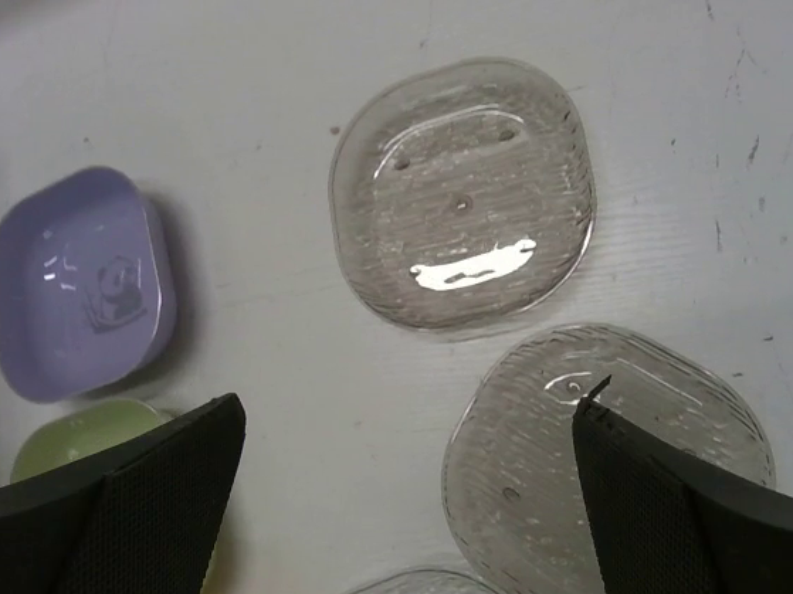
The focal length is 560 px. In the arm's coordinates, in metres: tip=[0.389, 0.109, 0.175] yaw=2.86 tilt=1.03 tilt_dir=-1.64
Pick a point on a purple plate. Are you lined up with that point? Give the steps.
Purple plate: pixel (81, 291)
Where the gripper would land if lowered straight down: (513, 410)
Gap right in the image ~ -0.309 m
Gap up in the image ~ 0.080 m
Image right, in the arm's axes = (cos(yaw), sin(yaw)) = (cos(2.86), sin(2.86)) = (-0.961, 0.278)
Image up, in the arm's axes = (-sin(yaw), cos(yaw)) = (-0.278, -0.961)
Move = gap right * image right + gap up * image up = -0.309 * (-0.961, 0.278) + 0.080 * (-0.278, -0.961) = (0.275, -0.163) m
Goal = tip + move = (0.389, 0.109) + (0.275, -0.163) = (0.664, -0.054) m
Length of the move = sqrt(0.275**2 + (-0.163)**2) = 0.320 m
Lined up (within 0.02 m)? 0.320 >= 0.02, so no
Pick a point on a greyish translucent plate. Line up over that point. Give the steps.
Greyish translucent plate: pixel (463, 183)
Where the gripper would land if lowered straight down: (513, 410)
Gap right in the image ~ -0.027 m
Gap up in the image ~ 0.127 m
Image right, in the arm's axes = (cos(yaw), sin(yaw)) = (cos(2.86), sin(2.86)) = (-0.961, 0.278)
Image up, in the arm's axes = (-sin(yaw), cos(yaw)) = (-0.278, -0.961)
Move = gap right * image right + gap up * image up = -0.027 * (-0.961, 0.278) + 0.127 * (-0.278, -0.961) = (-0.009, -0.130) m
Goal = tip + move = (0.389, 0.109) + (-0.009, -0.130) = (0.380, -0.021) m
Length of the move = sqrt((-0.009)**2 + (-0.130)**2) = 0.130 m
Lined up to begin with (within 0.02 m)? 0.130 >= 0.02, so no
